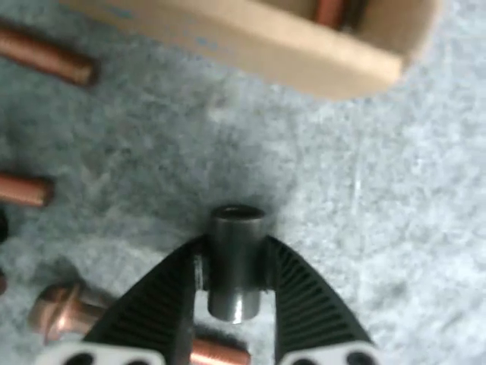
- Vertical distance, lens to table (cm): 11.8
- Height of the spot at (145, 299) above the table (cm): 3.7
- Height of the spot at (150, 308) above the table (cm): 3.9
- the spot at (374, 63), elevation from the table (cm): 3.8
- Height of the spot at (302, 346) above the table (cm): 5.2
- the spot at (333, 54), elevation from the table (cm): 3.8
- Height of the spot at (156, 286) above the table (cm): 3.2
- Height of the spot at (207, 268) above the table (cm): 1.8
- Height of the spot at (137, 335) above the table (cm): 4.8
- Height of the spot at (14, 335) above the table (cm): 0.0
